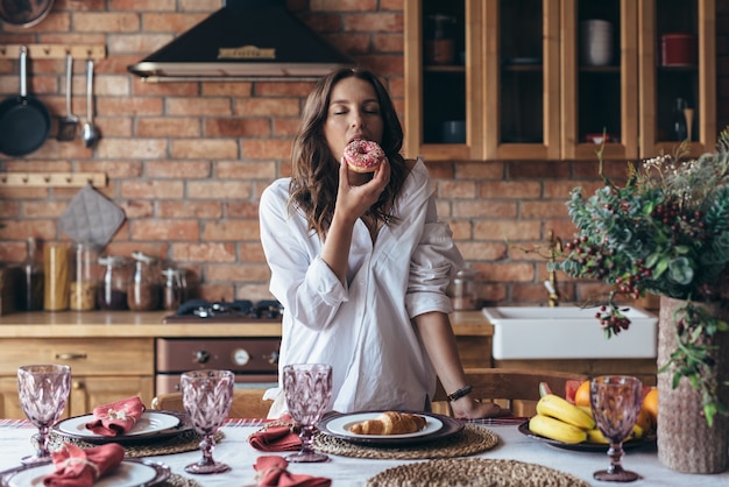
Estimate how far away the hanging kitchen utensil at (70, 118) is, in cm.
388.7
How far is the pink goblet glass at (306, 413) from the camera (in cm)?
154.3
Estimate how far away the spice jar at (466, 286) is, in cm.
377.9
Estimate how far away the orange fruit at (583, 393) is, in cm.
168.8
